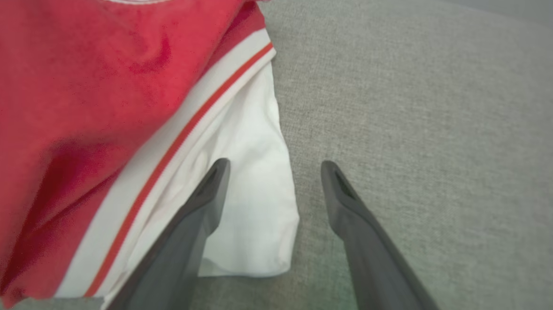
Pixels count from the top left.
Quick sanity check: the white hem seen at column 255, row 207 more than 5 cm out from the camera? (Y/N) Y.
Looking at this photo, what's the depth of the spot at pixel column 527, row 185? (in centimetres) 11.4 cm.
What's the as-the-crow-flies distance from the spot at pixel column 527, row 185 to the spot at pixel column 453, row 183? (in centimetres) 4.4 cm.
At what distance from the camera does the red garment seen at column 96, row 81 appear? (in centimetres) 7.2 cm.
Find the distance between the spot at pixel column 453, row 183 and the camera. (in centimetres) 11.4 cm.
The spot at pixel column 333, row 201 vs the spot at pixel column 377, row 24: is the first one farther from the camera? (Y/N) N.
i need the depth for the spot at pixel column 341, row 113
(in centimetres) 12.9 cm.
